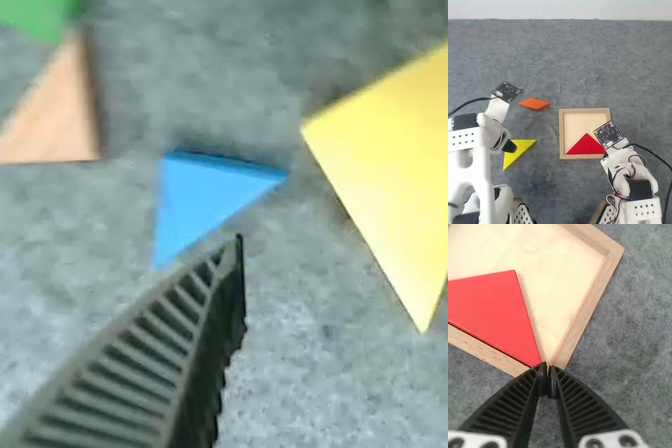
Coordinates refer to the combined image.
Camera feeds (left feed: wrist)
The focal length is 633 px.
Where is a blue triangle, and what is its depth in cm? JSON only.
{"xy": [204, 201], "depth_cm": 16.4}
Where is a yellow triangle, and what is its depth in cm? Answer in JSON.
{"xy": [436, 141], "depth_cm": 15.7}
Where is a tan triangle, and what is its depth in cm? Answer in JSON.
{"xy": [52, 115], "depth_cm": 15.9}
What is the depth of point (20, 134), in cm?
16.1
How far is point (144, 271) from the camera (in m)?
0.181
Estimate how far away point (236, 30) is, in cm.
15.8
